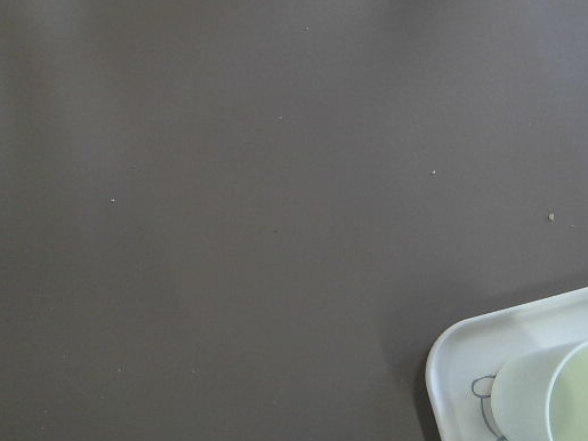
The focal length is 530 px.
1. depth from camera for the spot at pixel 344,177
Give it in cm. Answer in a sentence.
I'd estimate 34.1 centimetres.
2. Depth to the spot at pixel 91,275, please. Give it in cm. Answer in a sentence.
The camera is 31.6 centimetres from the spot at pixel 91,275.
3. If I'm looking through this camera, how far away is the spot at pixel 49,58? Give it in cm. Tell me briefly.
34.5 centimetres.
